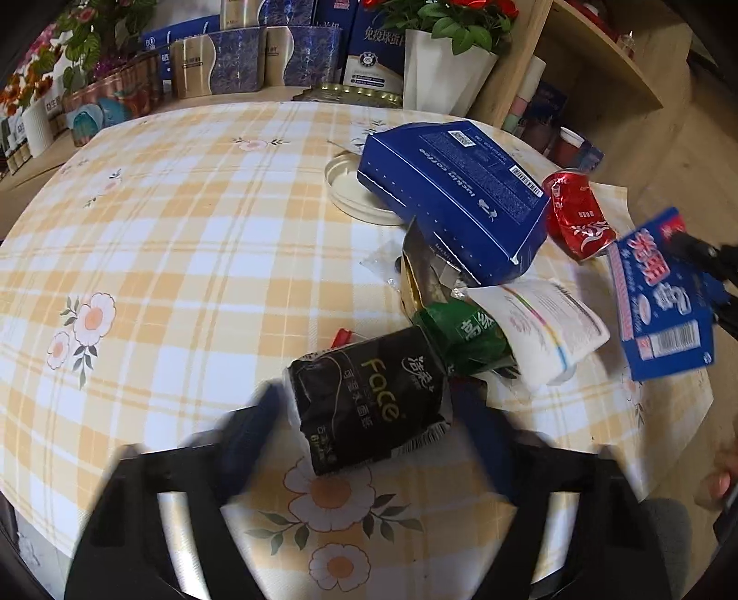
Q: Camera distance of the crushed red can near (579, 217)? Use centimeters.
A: 22.6cm
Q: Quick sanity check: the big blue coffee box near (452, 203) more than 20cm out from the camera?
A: No
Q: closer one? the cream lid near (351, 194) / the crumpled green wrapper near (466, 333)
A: The crumpled green wrapper
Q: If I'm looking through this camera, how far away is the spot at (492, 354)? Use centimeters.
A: 12.1cm
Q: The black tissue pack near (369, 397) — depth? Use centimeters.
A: 10.1cm
